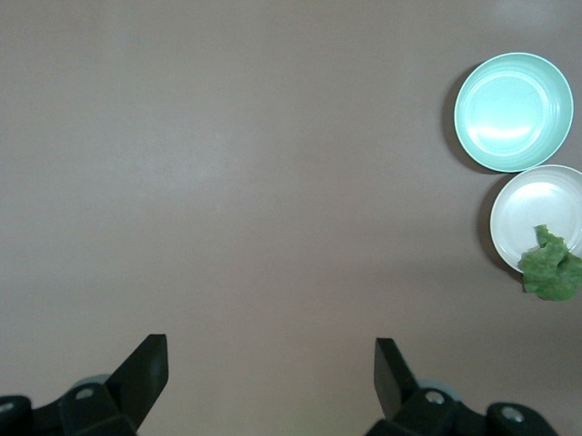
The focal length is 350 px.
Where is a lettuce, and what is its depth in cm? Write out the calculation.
Pixel: (549, 269)
Opposite edges: (539, 296), (564, 243)
Span in pixels = √((564 - 539)² + (296 - 243)²) = 59 px
True span ≈ 10.6 cm
Distance from the camera = focal length × true span / span in pixels = 350 × 10.6 / 59 = 62.9 cm
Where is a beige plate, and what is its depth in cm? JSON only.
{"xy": [536, 205], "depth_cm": 62.6}
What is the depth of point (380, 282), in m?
0.65
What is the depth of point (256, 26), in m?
0.61
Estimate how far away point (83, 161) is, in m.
0.65
